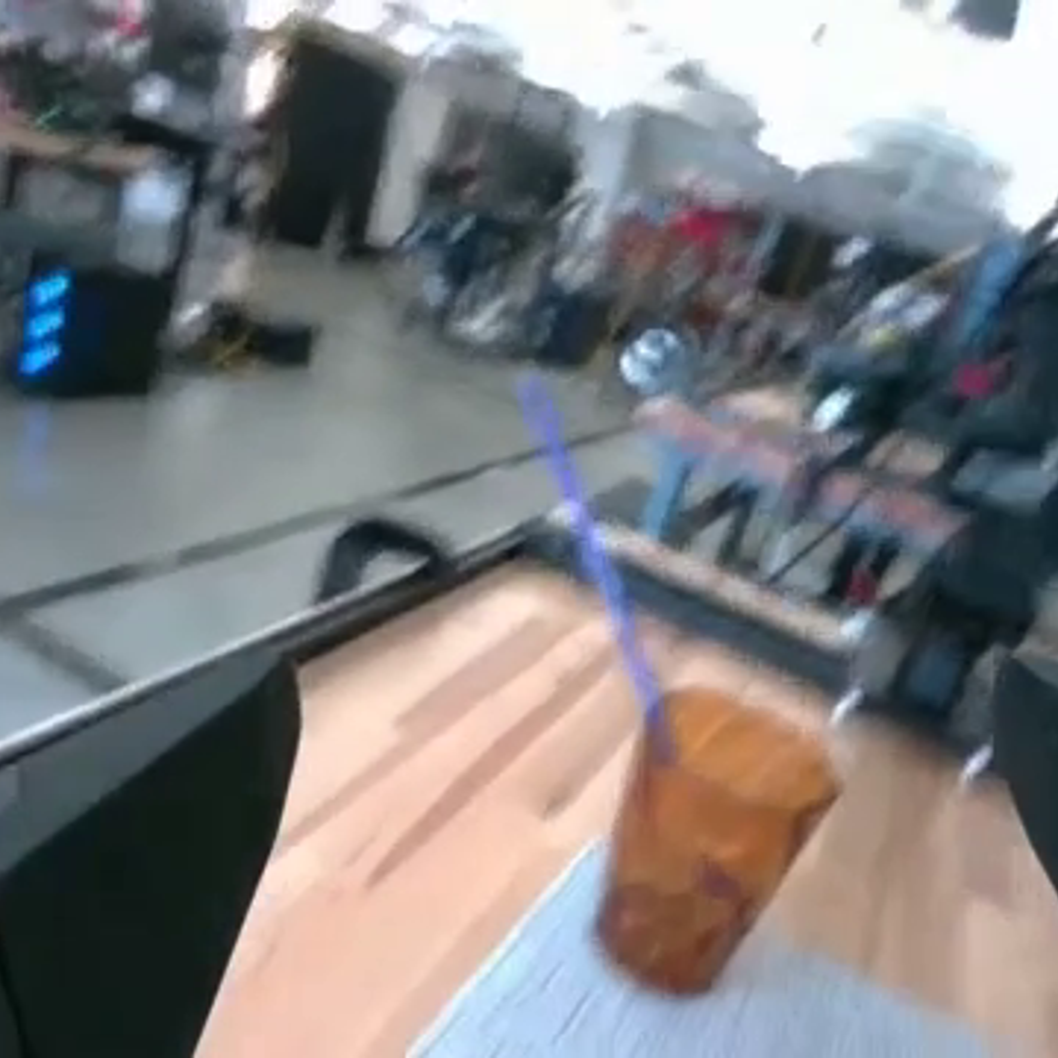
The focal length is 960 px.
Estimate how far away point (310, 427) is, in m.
4.064
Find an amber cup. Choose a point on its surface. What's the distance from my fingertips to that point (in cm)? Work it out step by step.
Where the fingertips would meet: pixel (665, 704), depth ~ 11.0 cm
Amber cup: pixel (730, 794), depth ~ 38.7 cm
Ahead = object depth - fingertip depth = 38.7 - 11.0 = 27.7 cm
Right of the fingertips ~ 5.2 cm
Down from the fingertips ~ 8.6 cm
Distance = sqrt(ahead**2 + right**2 + down**2) = sqrt(27.7**2 + 5.2**2 + 8.6**2) = 29.5 cm
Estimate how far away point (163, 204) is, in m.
4.088
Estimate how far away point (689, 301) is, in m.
5.057
